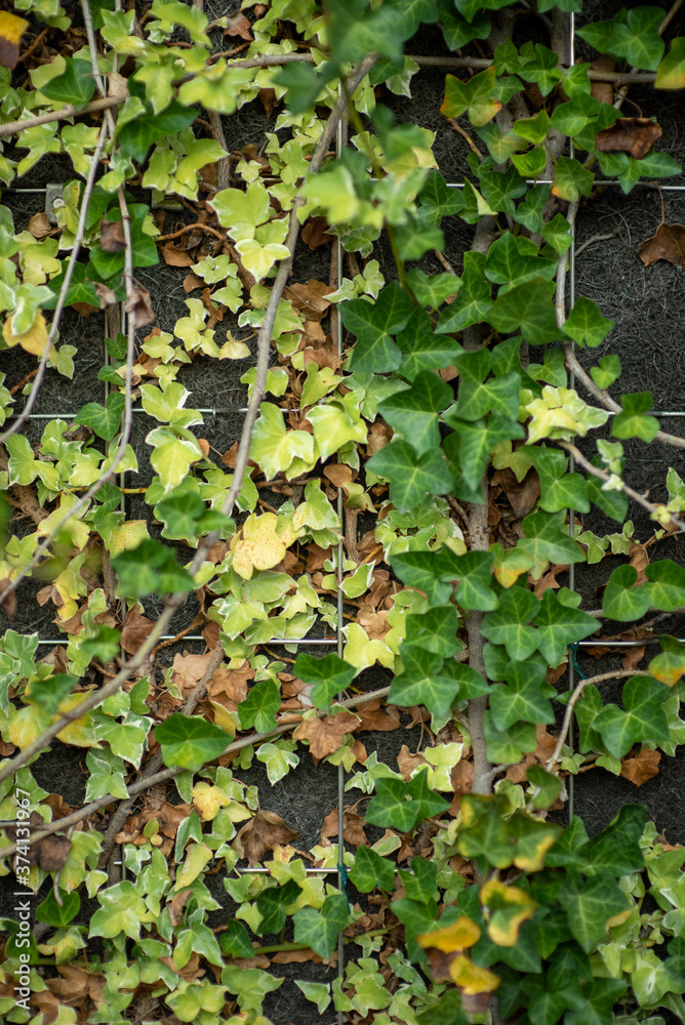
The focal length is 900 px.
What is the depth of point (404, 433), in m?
0.57
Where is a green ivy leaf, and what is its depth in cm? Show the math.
Position in the image: (376, 328)
Opposite edges: (367, 370), (391, 282)
Apparent span = √((391 − 367)² + (370 − 282)²) = 91 px
True span ≈ 5.9 cm
Depth = focal length × true span / apparent span = 900 × 5.9 / 91 = 58.4 cm
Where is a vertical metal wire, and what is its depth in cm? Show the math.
Position in the image: (573, 380)
Opposite edges: (573, 17), (573, 792)
Apparent span = 792 − 17 = 775 px
True span ≈ 54.1 cm
Depth = focal length × true span / apparent span = 900 × 54.1 / 775 = 62.8 cm
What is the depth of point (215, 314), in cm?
62.4
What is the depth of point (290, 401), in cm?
62.0
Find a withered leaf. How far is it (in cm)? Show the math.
Position in the image: (630, 136)
Opposite edges: (595, 140), (661, 132)
Apparent span = √((661 − 595)² + (140 − 132)²) = 66 px
True span ≈ 4.4 cm
Depth = focal length × true span / apparent span = 900 × 4.4 / 66 = 60.0 cm
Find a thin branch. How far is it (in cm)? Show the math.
Position in the image: (158, 757)
Opposite edges: (98, 862), (222, 649)
Apparent span = √((222 − 98)² + (862 − 649)²) = 246 px
True span ≈ 17.0 cm
Depth = focal length × true span / apparent span = 900 × 17.0 / 246 = 62.2 cm
